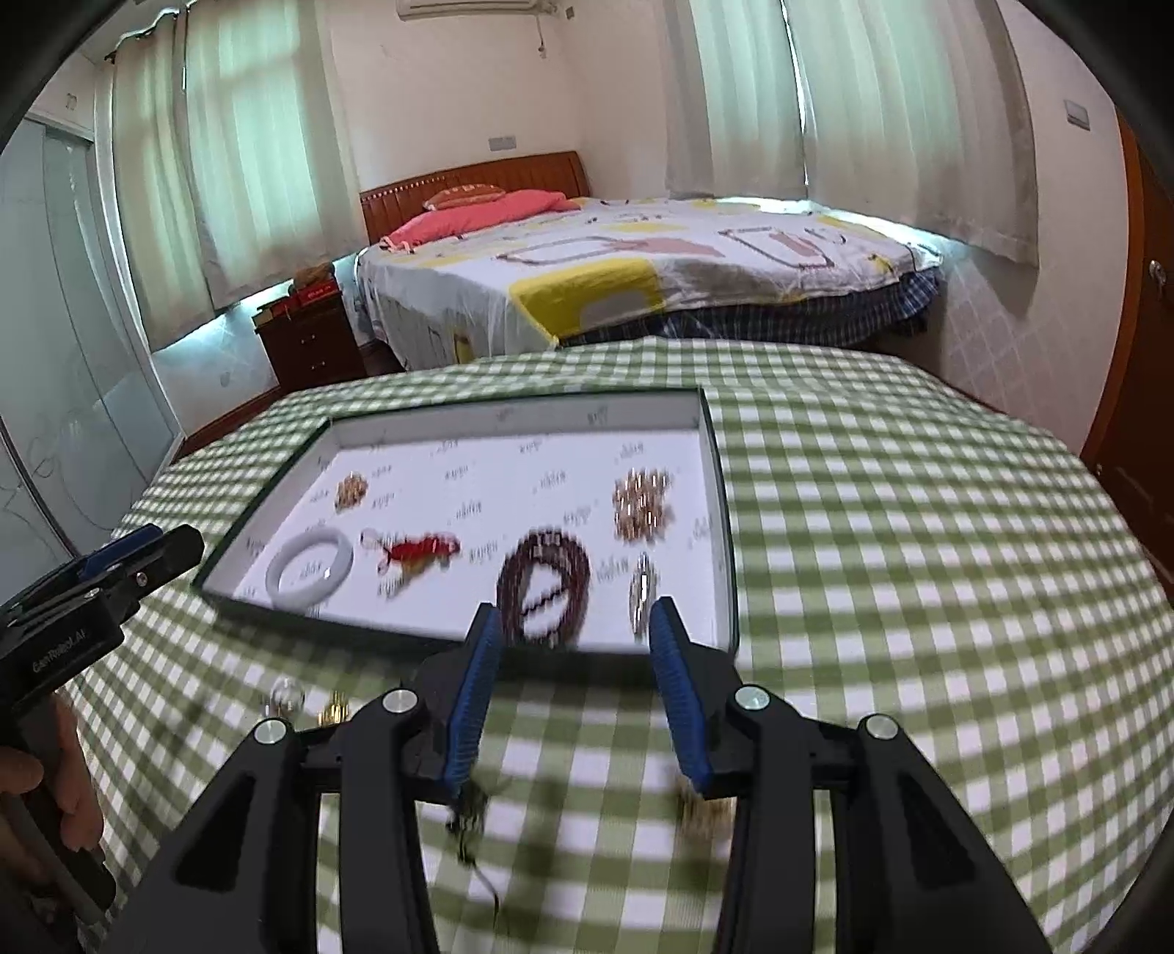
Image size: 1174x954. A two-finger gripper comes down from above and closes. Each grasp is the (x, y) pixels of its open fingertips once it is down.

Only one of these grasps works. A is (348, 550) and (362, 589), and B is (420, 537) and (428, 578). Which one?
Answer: B

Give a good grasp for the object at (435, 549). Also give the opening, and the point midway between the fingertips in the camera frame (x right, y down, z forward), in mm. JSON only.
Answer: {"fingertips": [[421, 525], [433, 589]], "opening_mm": 58, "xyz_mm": [-86, 30, 256]}

